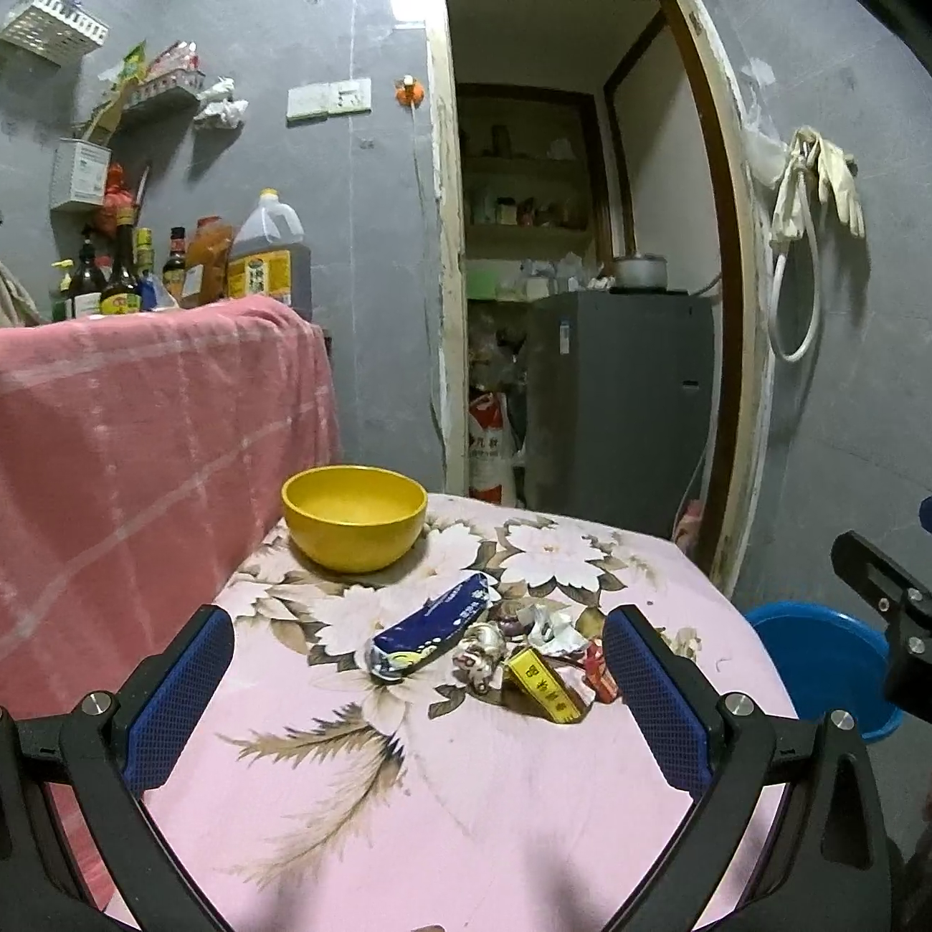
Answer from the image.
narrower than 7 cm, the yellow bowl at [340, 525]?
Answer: nope
